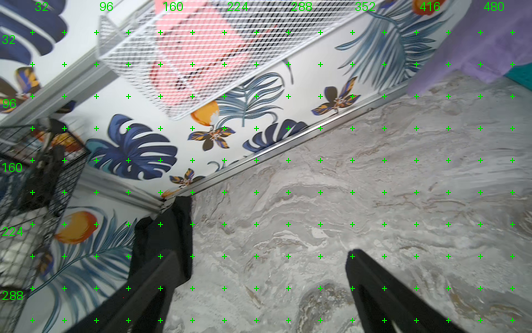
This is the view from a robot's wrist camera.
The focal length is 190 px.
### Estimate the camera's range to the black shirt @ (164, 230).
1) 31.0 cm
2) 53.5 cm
2)

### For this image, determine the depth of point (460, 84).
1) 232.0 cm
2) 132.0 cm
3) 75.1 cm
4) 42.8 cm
4)

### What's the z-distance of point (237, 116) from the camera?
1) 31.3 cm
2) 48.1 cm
2)

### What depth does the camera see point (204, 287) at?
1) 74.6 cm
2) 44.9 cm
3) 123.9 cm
2)

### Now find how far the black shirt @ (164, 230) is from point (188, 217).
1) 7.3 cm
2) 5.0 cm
1)

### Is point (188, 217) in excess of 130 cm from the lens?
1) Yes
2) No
2)

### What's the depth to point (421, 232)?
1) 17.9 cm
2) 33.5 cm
2)

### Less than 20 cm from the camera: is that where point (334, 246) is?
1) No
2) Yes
1)

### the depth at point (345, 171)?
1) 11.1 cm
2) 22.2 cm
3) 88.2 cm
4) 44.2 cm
4)

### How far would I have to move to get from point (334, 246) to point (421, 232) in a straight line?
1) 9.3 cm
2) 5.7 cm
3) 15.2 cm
3)

